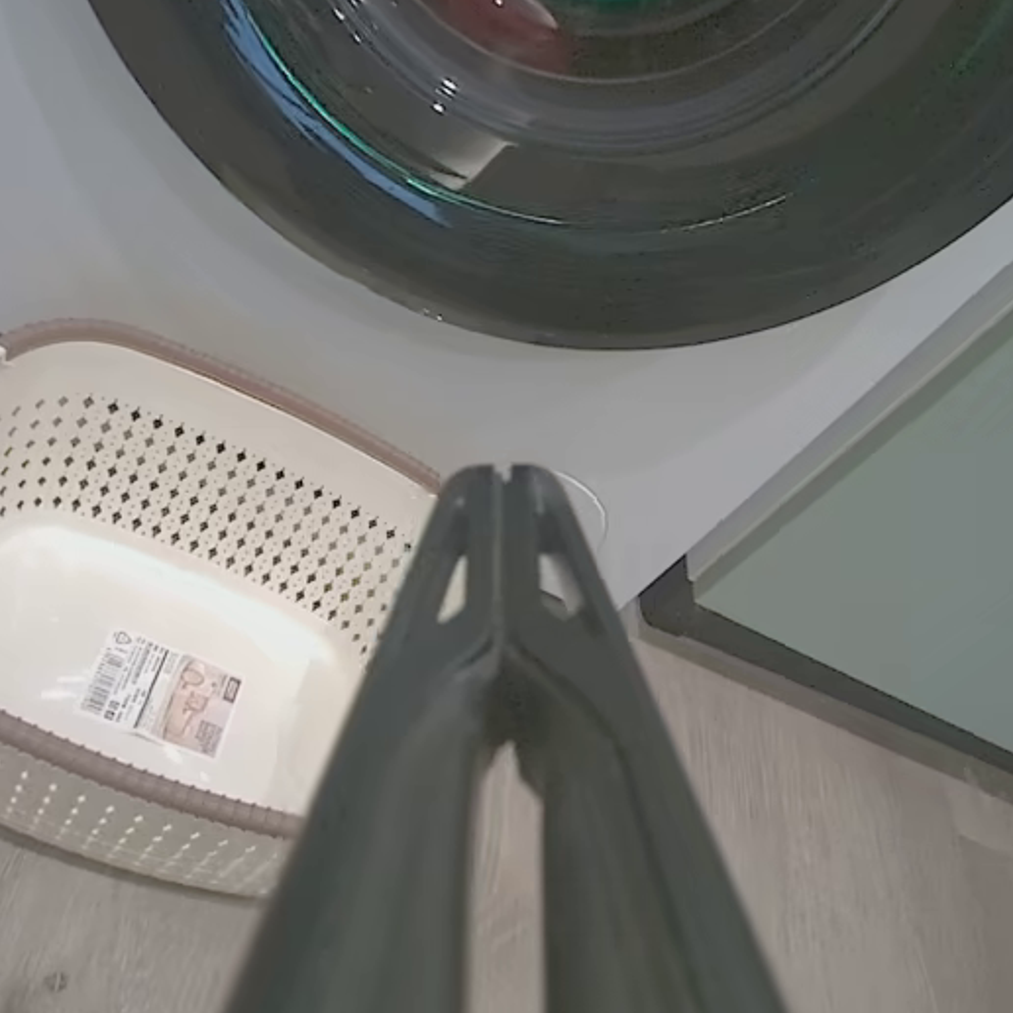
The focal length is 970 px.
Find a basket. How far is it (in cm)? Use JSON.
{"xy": [128, 531], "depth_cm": 59.7}
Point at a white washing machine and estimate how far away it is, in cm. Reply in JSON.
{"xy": [546, 59], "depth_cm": 48.9}
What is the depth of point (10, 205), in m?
0.564
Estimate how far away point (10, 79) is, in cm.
51.0
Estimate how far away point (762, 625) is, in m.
0.741
